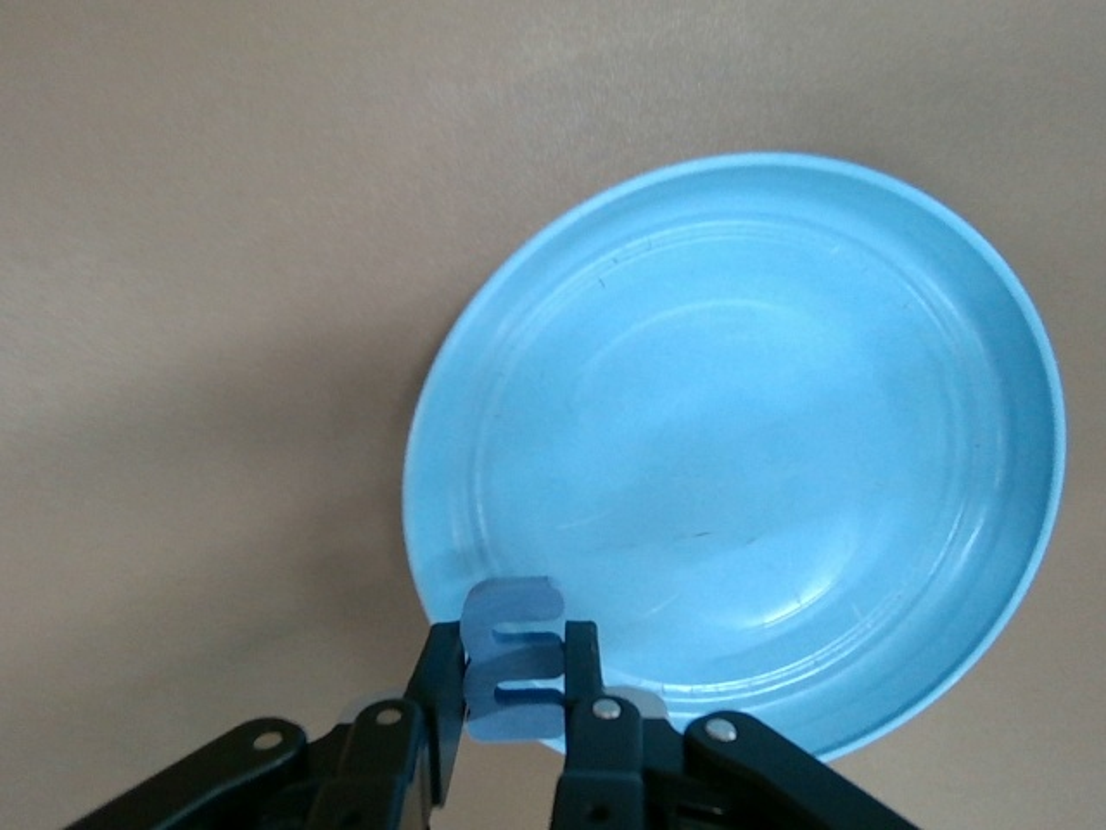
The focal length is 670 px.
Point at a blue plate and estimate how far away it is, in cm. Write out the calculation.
Position in the image: (750, 405)
Edge pixels: (466, 312), (1039, 562)
Size in pixels = √((1039 - 466)² + (562 - 312)²) = 625 px
Physical size ≈ 18.7 cm
Depth = focal length × physical size / size in pixels = 670 × 18.7 / 625 = 20.0 cm
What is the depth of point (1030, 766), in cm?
25.5
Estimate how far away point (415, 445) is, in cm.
18.7
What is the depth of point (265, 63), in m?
0.177
